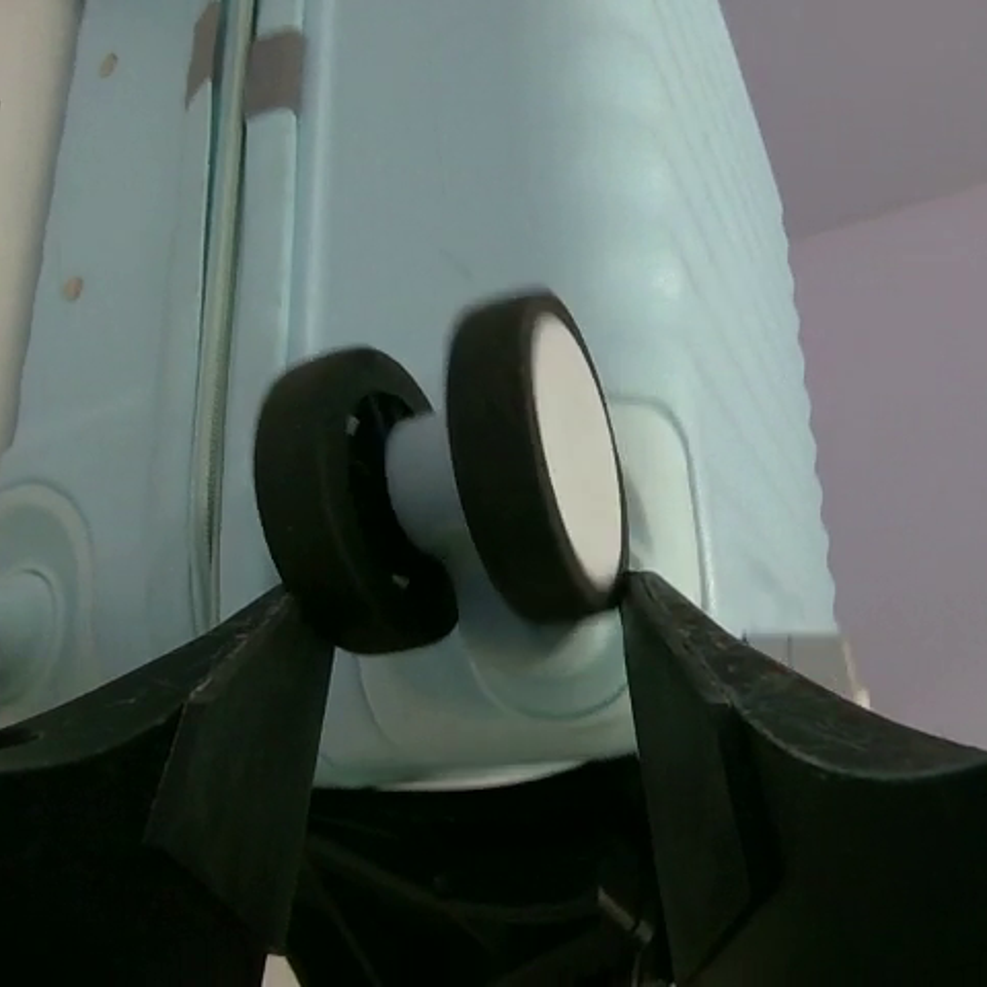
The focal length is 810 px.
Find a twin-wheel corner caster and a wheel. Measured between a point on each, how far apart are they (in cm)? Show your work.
Twin-wheel corner caster: at (395, 502), depth: about 13.4 cm
Wheel: at (369, 587), depth: about 12.5 cm
Offset across the image: about 1.3 cm
Depth offset = 13.4 - 12.5 = 0.9 cm
Total distance = sqrt(offset across the image^2 + depth offset^2) = sqrt(1.3^2 + 0.9^2) = 1.6 cm
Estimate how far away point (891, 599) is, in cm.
78.3
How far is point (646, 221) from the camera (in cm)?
19.6
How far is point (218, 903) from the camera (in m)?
0.088
